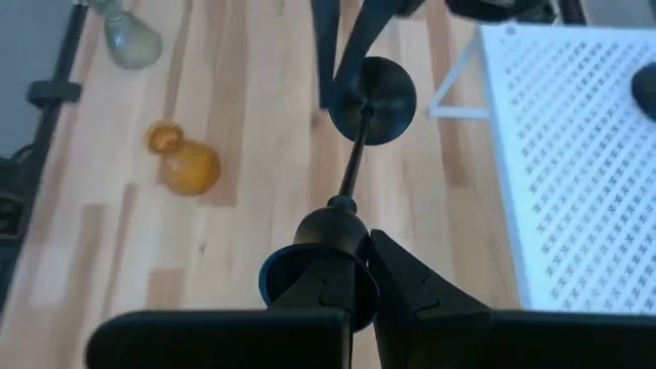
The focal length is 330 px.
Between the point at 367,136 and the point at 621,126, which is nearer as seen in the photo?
the point at 367,136

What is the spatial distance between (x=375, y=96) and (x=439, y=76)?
1.114 ft

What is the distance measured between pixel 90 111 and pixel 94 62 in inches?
2.95

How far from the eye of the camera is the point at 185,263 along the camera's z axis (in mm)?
371

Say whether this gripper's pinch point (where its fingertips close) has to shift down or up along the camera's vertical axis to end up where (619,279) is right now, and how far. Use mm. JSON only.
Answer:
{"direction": "down", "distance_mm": 49}

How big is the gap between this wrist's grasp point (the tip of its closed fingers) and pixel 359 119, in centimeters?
9.2

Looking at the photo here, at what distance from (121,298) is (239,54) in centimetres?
33.6

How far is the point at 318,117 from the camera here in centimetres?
43.9

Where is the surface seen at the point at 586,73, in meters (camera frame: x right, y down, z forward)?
(0.236, -0.105, 0.303)

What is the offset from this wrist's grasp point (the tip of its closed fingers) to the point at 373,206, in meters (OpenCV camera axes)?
(0.043, 0.004, 0.298)

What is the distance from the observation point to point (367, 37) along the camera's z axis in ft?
0.557

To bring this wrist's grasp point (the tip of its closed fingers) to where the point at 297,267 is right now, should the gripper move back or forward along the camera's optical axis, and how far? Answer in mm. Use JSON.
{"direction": "back", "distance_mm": 19}

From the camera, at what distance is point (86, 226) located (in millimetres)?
375

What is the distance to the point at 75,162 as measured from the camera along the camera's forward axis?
0.397 meters

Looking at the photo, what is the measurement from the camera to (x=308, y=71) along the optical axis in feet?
1.510

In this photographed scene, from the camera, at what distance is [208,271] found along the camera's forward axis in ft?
1.215

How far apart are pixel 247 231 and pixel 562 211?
1.008 ft

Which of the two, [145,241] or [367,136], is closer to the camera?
[367,136]

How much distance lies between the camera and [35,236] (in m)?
0.368

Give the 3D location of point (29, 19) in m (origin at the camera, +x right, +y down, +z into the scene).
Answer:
(-0.410, -0.229, 0.453)

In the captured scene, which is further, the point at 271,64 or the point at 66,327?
the point at 271,64

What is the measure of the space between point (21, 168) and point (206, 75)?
240mm

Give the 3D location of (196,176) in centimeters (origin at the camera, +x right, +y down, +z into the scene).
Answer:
(-15.2, -1.2, 38.1)

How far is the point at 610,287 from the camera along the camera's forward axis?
24.3 centimetres

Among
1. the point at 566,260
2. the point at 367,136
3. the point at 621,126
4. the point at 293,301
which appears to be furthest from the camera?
the point at 621,126

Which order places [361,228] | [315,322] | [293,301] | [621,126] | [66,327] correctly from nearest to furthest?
[315,322]
[293,301]
[361,228]
[621,126]
[66,327]

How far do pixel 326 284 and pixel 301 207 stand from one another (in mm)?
334
